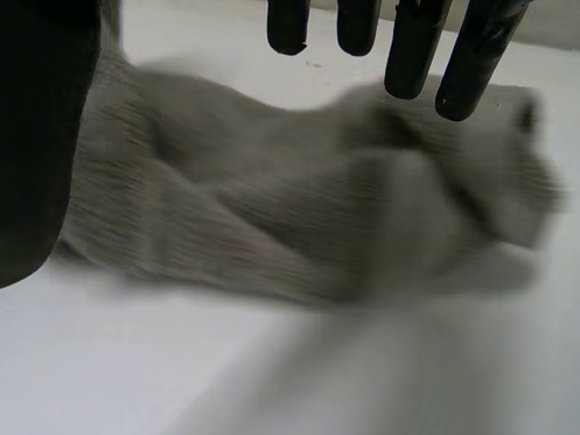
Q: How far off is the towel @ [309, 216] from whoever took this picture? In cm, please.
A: Approximately 23.1 cm.
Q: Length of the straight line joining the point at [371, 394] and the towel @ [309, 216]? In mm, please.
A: I'd say 87 mm.
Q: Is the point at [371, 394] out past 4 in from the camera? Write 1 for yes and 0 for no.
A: 1
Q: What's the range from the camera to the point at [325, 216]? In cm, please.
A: 23.0 cm from the camera.
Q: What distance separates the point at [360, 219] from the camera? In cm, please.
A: 22.8 cm, roughly.
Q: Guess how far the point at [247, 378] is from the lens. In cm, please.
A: Approximately 19.4 cm.
